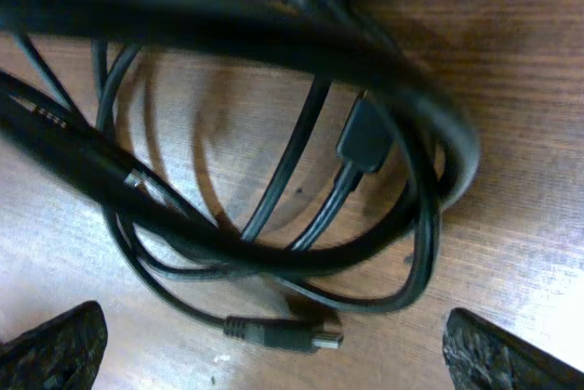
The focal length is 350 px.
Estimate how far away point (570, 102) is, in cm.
9.3
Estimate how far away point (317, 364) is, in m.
0.164
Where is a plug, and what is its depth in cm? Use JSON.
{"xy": [292, 335], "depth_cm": 15.1}
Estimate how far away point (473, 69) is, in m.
0.101
